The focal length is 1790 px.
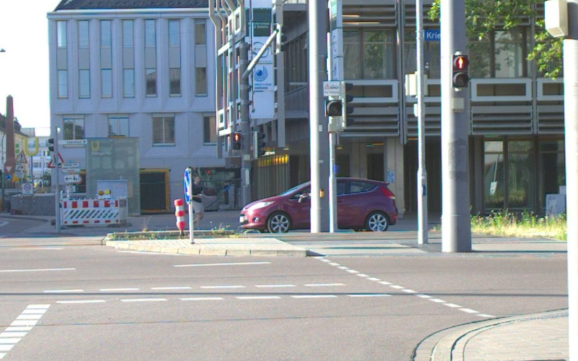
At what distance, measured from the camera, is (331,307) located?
64.6 feet

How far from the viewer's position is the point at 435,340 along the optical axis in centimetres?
1598

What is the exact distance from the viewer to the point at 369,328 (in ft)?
56.2

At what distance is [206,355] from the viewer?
14621 mm

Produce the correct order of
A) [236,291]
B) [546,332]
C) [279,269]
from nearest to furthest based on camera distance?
1. [546,332]
2. [236,291]
3. [279,269]

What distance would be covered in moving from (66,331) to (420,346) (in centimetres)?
366

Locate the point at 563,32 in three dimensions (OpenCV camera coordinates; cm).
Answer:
(951, -512, 6238)

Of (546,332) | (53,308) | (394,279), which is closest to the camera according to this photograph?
(546,332)

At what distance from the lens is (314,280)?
23.9 m

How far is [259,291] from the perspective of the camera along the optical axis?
22.0 m

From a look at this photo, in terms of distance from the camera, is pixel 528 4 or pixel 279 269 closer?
pixel 279 269

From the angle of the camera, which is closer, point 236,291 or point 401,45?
point 236,291

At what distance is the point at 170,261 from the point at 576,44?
37.4 metres

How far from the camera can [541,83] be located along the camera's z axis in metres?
67.5

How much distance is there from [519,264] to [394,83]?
133 feet

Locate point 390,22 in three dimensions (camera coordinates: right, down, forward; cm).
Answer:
(374, -576, 6584)

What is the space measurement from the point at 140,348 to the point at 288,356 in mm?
1389

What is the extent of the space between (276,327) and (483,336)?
213 cm

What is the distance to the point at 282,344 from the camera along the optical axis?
612 inches

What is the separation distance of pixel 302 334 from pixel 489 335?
1708mm

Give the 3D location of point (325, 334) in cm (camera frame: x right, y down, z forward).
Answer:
(33, 140, 1634)

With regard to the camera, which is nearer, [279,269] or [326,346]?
[326,346]

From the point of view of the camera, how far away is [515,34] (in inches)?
2800
